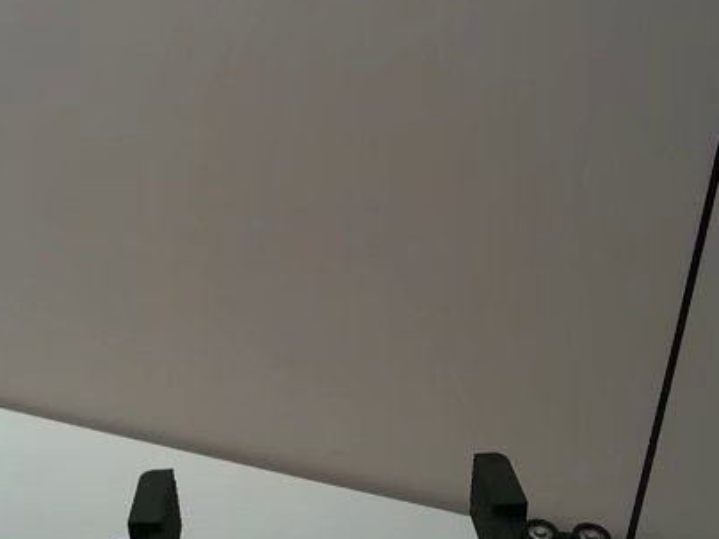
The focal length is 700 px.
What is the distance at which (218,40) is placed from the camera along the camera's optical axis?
1.473 ft

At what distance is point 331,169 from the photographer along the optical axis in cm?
45.2

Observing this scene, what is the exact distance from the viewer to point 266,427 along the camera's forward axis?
501 millimetres

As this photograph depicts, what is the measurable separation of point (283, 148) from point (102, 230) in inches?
5.89

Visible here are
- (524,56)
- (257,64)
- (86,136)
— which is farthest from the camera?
(86,136)

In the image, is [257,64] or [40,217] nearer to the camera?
[257,64]

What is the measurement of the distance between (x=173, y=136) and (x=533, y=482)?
0.34m

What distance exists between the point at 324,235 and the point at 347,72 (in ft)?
0.34

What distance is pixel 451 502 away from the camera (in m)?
0.49

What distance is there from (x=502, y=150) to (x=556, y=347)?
0.420 ft

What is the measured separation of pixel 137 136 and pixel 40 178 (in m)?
0.09

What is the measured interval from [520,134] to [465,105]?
0.121 feet

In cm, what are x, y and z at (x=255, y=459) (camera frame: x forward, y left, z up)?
(50.8, 7.7, -14.1)

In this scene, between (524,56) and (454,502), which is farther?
(454,502)

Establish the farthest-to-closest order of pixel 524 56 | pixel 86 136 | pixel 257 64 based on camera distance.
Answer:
pixel 86 136 → pixel 257 64 → pixel 524 56

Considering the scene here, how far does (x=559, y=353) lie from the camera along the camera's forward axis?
1.471 ft

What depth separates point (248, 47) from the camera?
446 millimetres

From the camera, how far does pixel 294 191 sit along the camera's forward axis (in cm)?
46.0

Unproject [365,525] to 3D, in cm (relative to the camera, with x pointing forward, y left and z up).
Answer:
(42.7, -0.4, -15.9)

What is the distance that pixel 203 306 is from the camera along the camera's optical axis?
490 millimetres

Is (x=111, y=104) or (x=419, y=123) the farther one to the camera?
(x=111, y=104)

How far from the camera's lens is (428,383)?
47.0 cm

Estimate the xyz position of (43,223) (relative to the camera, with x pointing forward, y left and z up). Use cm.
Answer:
(50.3, 23.3, 3.4)
